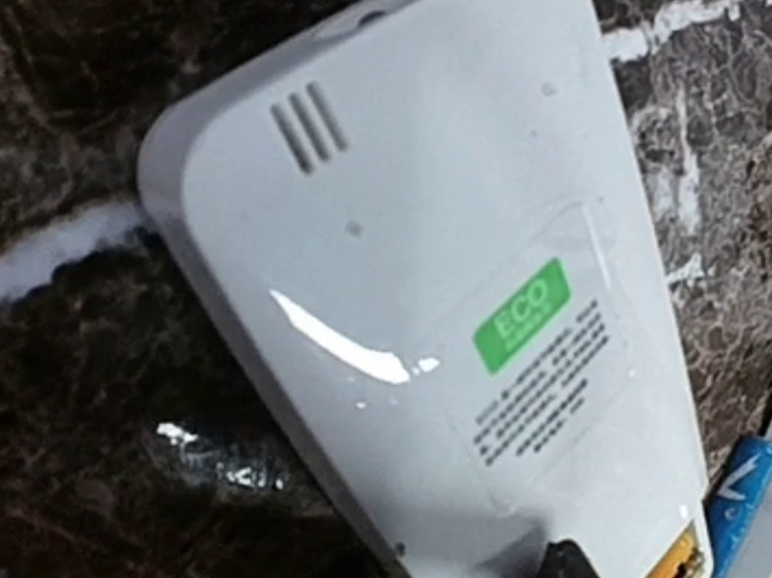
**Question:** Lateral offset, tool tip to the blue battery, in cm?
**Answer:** right 6.5

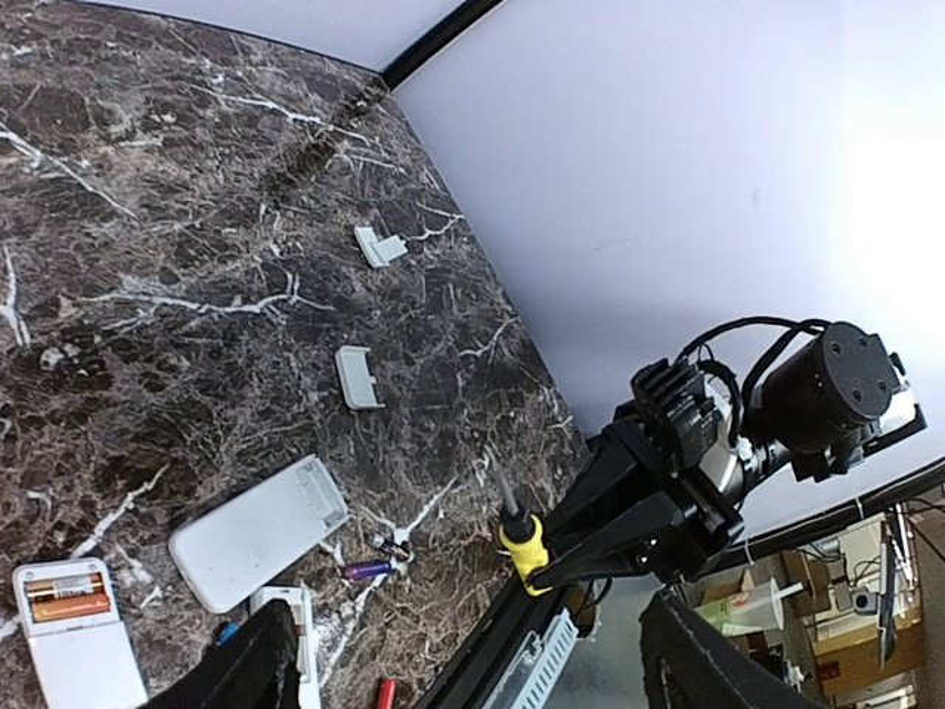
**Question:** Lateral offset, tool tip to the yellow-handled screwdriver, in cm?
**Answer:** right 2.4

